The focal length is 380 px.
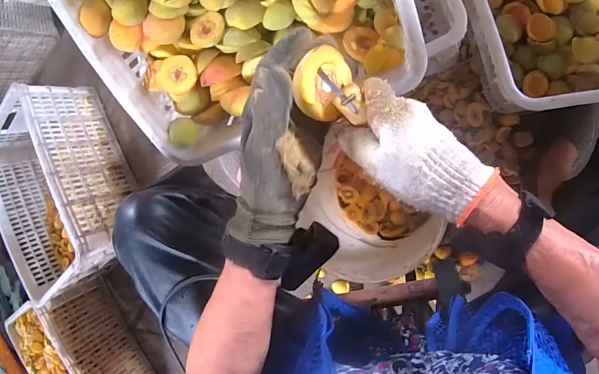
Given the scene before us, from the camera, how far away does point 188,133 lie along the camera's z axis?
1.607 feet

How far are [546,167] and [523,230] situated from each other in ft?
1.48

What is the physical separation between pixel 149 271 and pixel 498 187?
0.36 metres

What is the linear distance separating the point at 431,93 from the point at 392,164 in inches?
16.68

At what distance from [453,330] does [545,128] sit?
0.48 metres

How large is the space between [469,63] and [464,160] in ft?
1.51

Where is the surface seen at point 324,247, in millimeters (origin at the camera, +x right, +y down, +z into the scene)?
(23, 56, 348)

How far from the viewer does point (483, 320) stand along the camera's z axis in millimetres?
306

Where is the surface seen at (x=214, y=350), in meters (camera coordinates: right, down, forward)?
(-0.080, 0.145, 0.313)

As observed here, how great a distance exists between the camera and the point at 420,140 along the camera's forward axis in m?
0.26

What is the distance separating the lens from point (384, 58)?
1.293ft

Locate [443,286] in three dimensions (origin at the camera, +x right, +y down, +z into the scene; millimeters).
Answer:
(187, 129, 456)

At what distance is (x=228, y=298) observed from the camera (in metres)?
0.31

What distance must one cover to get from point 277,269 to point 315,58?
0.17m

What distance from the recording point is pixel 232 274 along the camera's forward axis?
1.030 ft

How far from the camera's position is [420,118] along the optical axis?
10.56 inches

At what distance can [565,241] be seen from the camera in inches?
9.07

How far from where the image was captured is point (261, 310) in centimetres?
32.7
